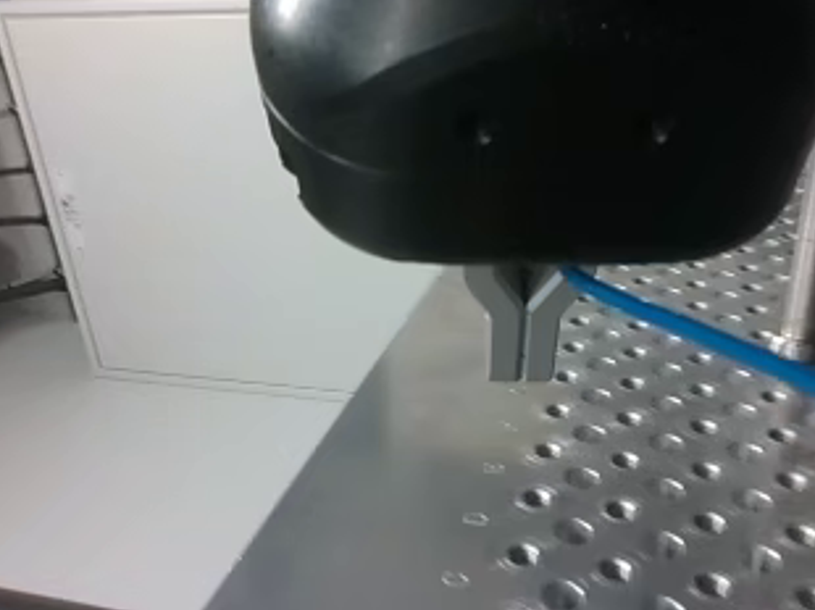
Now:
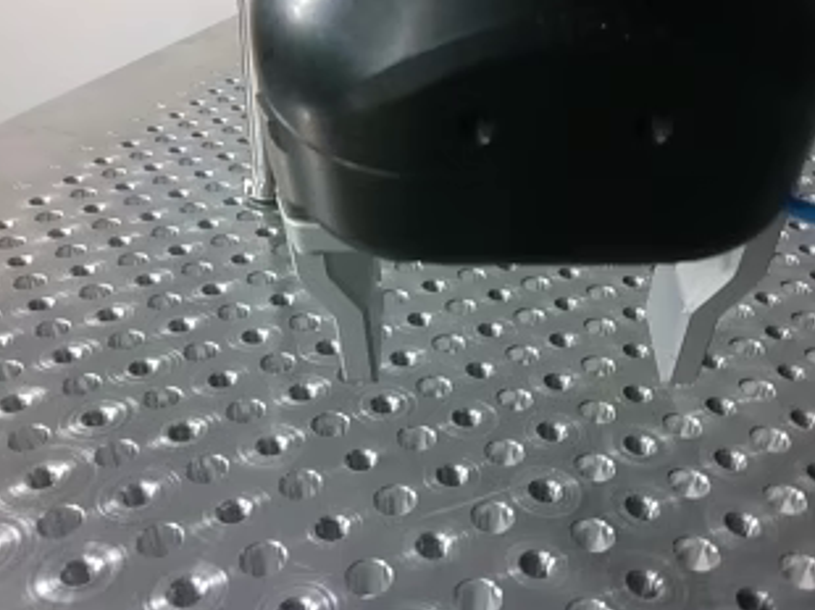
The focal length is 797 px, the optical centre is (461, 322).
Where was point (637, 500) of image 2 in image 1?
out of view
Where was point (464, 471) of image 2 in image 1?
out of view
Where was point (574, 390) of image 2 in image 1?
out of view
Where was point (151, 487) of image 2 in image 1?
out of view
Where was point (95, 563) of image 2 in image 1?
out of view
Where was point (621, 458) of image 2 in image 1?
out of view
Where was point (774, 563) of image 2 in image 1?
out of view
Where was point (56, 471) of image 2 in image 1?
out of view
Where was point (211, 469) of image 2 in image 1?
out of view
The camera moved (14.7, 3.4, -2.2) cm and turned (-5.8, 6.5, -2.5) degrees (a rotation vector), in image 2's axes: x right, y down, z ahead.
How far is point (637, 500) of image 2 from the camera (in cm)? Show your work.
Match in image 1: out of view, so can't triangulate
Estimated depth ≈ 16.8 cm
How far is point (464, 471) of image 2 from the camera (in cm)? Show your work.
Match in image 1: out of view, so can't triangulate
Estimated depth ≈ 17.2 cm
